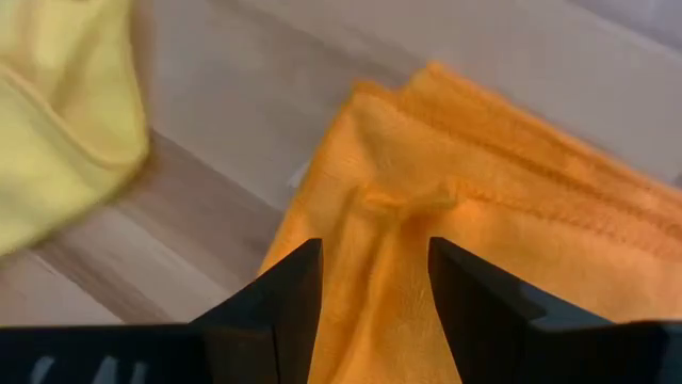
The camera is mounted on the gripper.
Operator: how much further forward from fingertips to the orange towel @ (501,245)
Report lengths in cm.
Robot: About 1.7 cm.
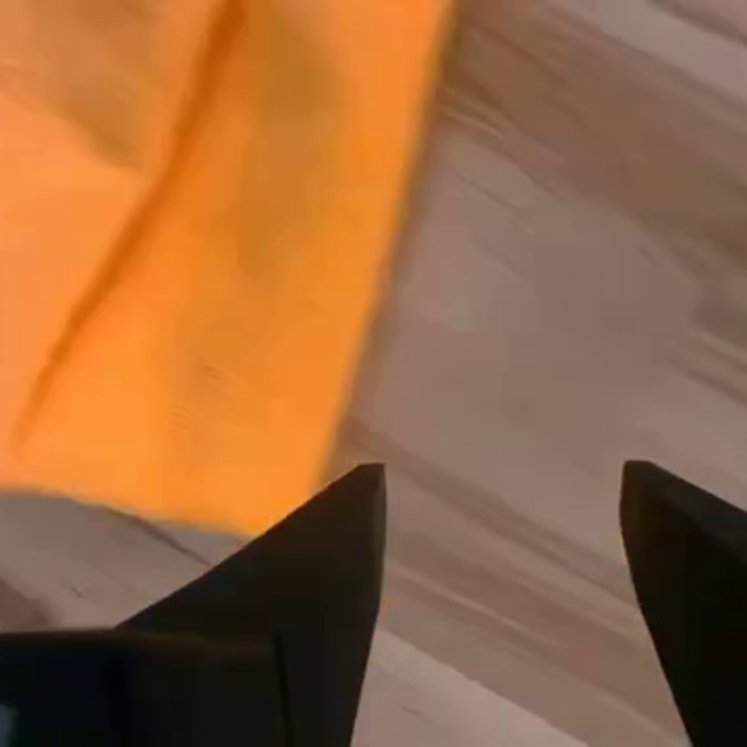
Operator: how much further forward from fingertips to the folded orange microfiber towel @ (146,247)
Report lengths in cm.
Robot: About 7.9 cm.
